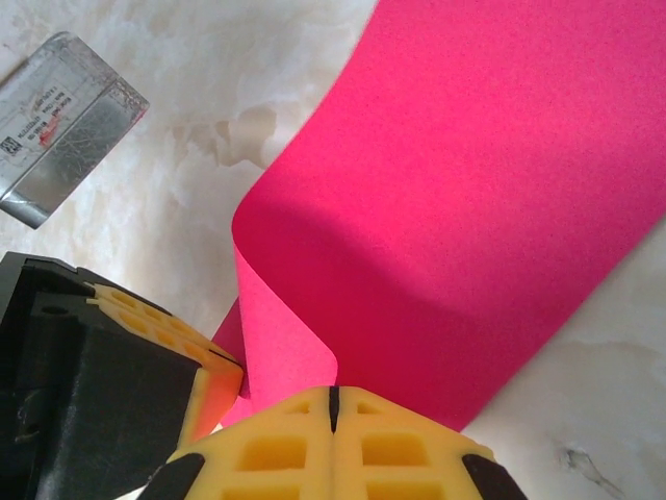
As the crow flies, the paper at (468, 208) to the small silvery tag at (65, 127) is 11 cm.
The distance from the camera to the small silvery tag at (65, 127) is 10 cm.
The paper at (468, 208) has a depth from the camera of 12 cm.
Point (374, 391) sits 13 cm from the camera.
